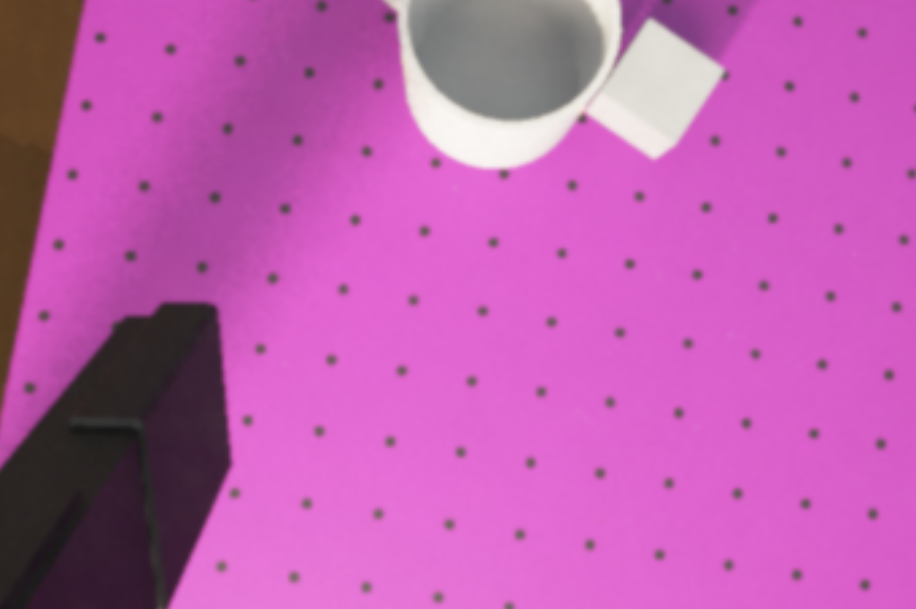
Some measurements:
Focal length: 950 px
Compute the distance along the gripper's forward axis from the finger tips to the mug at (497, 30). 35.0 centimeters
How far must the end effector travel sideways and vertically to aim directly at the point at (246, 505)? 12.6 centimeters to the left, then 20.6 centimeters down
Is the fingertip distance to the cube at (656, 90) shorter than 15 centimeters? no
am I lined up on the mug at (497, 30) to within 3 centimeters yes
The point at (246, 505) — depth? 42.7 centimeters
